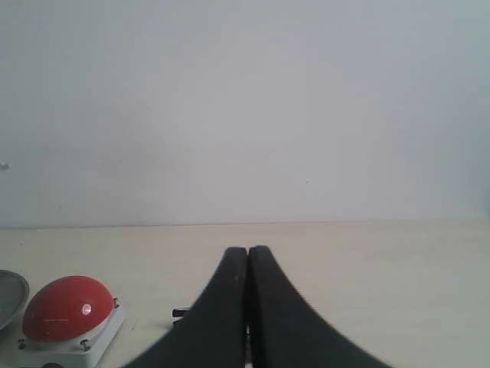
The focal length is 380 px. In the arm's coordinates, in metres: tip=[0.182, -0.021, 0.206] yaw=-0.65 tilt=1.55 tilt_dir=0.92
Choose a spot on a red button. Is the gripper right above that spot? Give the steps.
Red button: pixel (68, 308)
Where the gripper would land: below the picture
Gap right in the picture ≈ -0.184 m
Gap up in the picture ≈ 0.216 m
Picture right, in the arm's axes = (cos(yaw), sin(yaw)) = (cos(-0.65), sin(-0.65)) = (0.796, -0.605)
Picture up, in the arm's axes = (-sin(yaw), cos(yaw)) = (0.605, 0.796)
Move = gap right · picture right + gap up · picture up = -0.184 · (0.796, -0.605) + 0.216 · (0.605, 0.796) = (-0.016, 0.283) m
Target = tip + move = (0.182, -0.021) + (-0.016, 0.283) = (0.166, 0.262) m
Distance to move = √((-0.016)² + 0.283²) = 0.283 m
Lined up (within 0.02 m)? 0.283 ≥ 0.02, so no
